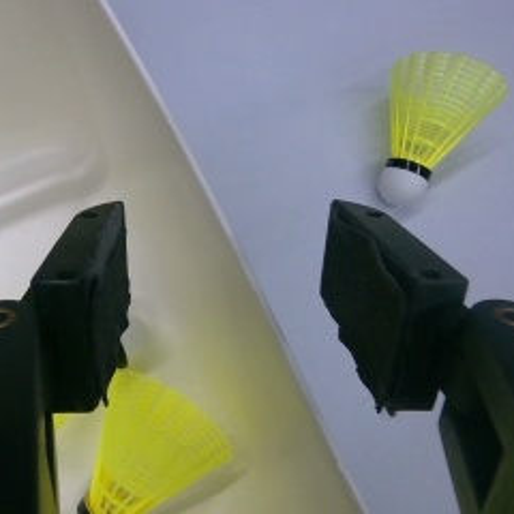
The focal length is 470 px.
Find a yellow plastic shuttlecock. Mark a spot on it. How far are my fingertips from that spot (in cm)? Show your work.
Where the fingertips would meet: at (236, 265), depth ~ 11.2 cm
Yellow plastic shuttlecock: at (155, 450), depth ~ 21.4 cm
Ahead = object depth - fingertip depth = 21.4 - 11.2 = 10.2 cm
Right of the fingertips ~ -2.8 cm
Down from the fingertips ~ 8.7 cm
Straight-line distance = sqrt(ahead**2 + right**2 + down**2) = sqrt(10.2**2 + (-2.8)**2 + 8.7**2) = 13.7 cm
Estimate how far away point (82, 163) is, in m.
0.275
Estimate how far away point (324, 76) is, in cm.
31.0
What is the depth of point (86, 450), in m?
0.234
